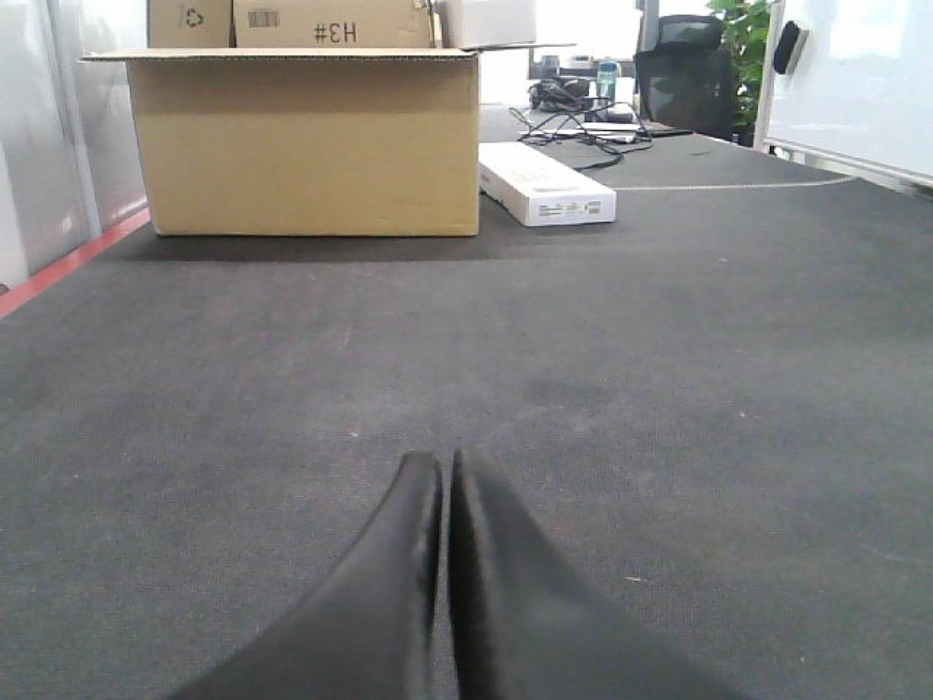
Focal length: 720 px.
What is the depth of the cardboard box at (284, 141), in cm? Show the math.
Real size ≈ 44.0 cm
Endpoints: (138, 141), (476, 143)
Size in the image = √((476 − 138)² + (143 − 141)²) = 338 px
Depth = focal length × real size / size in the image = 720 × 44.0 / 338 = 93.7 cm
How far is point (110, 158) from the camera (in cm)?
112.8
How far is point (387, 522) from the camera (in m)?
0.092
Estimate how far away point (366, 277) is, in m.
0.833
